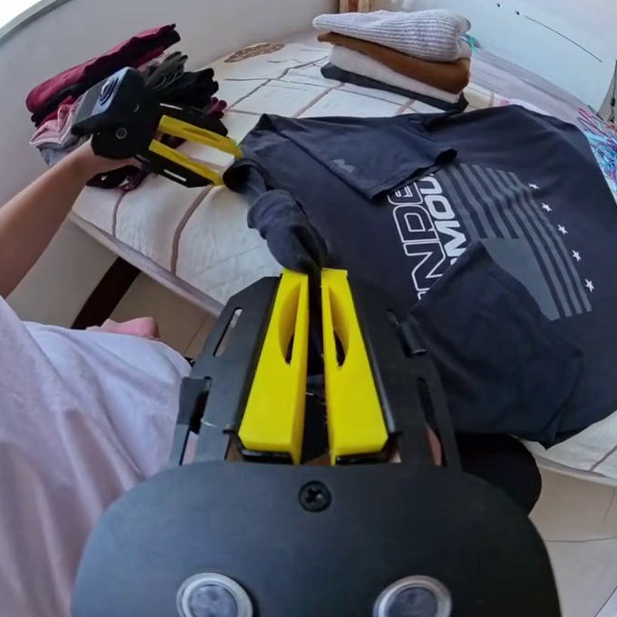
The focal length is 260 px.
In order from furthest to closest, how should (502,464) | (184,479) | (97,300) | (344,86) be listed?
(97,300) > (344,86) > (502,464) > (184,479)

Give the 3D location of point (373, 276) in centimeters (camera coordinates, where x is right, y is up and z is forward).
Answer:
(6.6, 3.3, 25.5)

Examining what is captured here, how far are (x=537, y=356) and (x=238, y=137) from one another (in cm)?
54.7

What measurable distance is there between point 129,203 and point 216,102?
27.6cm

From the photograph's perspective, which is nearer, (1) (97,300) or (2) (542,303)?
(2) (542,303)

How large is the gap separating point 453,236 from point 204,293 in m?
0.335

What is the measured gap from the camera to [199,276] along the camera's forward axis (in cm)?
33.7

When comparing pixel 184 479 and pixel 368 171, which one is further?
pixel 368 171

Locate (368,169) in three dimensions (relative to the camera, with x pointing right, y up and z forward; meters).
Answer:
(0.079, 0.186, 0.311)

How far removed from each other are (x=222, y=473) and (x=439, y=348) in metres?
0.235

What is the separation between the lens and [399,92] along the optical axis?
437 mm

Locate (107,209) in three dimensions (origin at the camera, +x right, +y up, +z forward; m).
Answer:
(-0.378, 0.182, 0.377)

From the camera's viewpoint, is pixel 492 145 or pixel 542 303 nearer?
pixel 542 303

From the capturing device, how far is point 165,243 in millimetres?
342

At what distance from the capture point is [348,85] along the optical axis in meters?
0.475

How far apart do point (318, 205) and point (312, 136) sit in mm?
157

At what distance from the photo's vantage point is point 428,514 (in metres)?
0.040

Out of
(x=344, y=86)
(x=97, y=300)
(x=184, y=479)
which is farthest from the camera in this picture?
(x=97, y=300)

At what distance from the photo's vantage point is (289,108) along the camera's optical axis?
433mm

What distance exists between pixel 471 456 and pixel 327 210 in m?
0.321

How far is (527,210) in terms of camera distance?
28.3 centimetres

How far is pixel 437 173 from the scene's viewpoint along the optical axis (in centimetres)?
31.2

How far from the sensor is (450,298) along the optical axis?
9.36 inches
